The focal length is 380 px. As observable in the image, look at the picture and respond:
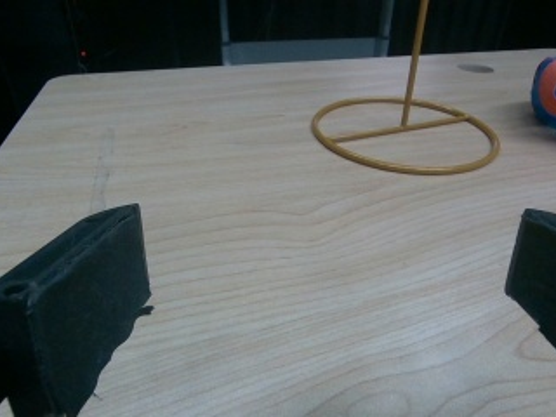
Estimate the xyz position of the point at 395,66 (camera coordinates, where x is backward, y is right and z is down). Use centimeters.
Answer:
(-52.0, 16.4, -19.8)

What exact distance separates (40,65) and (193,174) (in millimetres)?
1293

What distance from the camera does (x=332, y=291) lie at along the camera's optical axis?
0.179 meters

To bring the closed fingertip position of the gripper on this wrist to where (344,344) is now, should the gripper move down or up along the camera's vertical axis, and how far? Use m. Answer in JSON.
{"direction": "down", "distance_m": 0.049}

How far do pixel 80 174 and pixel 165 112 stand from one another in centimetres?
12.7

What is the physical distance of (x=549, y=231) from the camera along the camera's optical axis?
7.9cm

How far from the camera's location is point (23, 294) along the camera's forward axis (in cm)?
5.6

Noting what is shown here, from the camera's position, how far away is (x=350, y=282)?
18.3cm

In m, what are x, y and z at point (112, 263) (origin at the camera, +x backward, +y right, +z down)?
(-0.076, -0.033, 0.011)

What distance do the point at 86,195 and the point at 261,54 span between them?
1.608m

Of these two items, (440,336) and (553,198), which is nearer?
(440,336)

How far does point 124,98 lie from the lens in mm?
409

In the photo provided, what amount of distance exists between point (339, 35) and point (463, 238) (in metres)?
1.932

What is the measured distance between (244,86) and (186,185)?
0.744 feet

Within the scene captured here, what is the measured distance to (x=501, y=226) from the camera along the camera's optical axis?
0.717 ft

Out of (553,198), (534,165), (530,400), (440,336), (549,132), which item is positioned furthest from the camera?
(549,132)

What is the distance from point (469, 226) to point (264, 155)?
0.155 meters

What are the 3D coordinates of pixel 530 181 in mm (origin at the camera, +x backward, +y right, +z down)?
(-262, 181, -19)

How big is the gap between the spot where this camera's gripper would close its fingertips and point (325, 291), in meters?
0.073

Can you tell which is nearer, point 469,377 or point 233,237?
point 469,377

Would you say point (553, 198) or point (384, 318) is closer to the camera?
point (384, 318)

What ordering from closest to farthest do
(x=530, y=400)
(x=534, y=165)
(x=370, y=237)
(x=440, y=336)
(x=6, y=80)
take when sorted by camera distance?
1. (x=530, y=400)
2. (x=440, y=336)
3. (x=370, y=237)
4. (x=534, y=165)
5. (x=6, y=80)

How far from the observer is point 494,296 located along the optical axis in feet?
0.571

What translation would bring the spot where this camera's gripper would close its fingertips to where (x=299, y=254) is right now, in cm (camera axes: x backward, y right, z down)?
(-8.7, -0.2, 1.7)

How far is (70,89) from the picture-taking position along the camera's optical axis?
435mm

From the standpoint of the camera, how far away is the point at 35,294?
0.057 meters

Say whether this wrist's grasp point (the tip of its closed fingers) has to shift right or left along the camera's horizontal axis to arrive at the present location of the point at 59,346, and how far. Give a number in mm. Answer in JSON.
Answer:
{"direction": "left", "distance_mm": 48}
